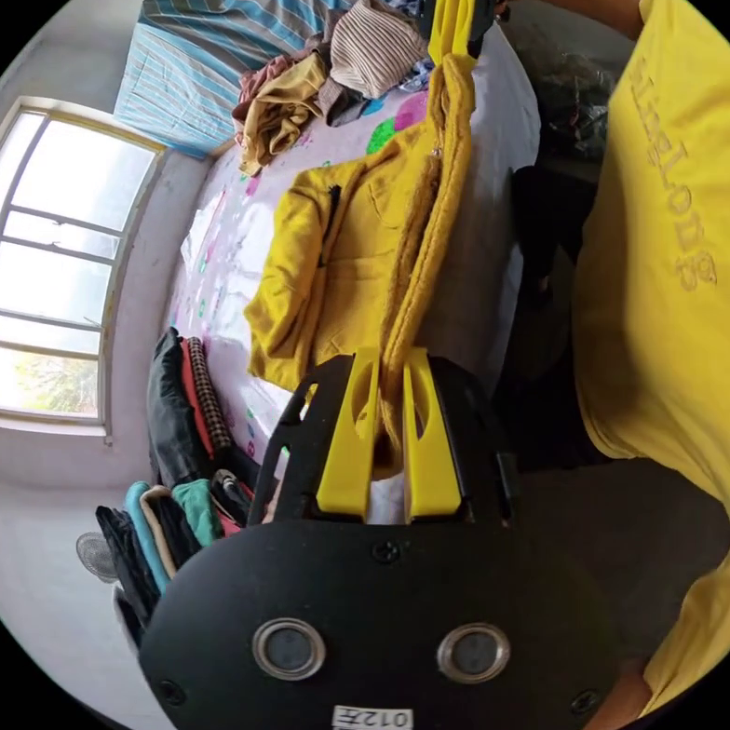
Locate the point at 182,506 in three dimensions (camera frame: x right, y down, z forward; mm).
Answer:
(-432, 335, 478)

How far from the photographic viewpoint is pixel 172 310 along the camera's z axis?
5.149ft

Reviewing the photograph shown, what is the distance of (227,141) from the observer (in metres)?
1.235

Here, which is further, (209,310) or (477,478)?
(209,310)

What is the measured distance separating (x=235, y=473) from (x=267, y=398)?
27.7cm

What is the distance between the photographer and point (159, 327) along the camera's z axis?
180.4 cm

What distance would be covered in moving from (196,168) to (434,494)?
2.629 metres

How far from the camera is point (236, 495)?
0.560 metres

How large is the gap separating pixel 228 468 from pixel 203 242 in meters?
1.247

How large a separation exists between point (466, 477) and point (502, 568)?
0.093ft

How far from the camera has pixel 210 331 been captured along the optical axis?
96.9cm

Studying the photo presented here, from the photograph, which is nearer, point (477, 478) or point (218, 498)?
point (477, 478)

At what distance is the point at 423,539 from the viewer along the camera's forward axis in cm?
5.0

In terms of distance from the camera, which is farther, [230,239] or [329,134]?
[230,239]

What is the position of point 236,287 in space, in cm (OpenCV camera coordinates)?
(-45.4, -26.9, 83.8)

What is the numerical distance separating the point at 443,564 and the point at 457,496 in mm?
22

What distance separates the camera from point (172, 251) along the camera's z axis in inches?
66.78

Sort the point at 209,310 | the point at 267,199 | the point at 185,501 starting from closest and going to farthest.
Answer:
the point at 185,501 < the point at 267,199 < the point at 209,310

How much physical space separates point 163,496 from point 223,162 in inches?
79.82

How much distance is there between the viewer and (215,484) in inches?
23.82

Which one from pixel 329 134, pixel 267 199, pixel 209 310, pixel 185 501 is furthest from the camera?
pixel 209 310

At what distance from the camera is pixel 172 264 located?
5.688 feet

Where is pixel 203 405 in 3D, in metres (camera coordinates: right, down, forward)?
(-0.554, 0.142, 0.799)
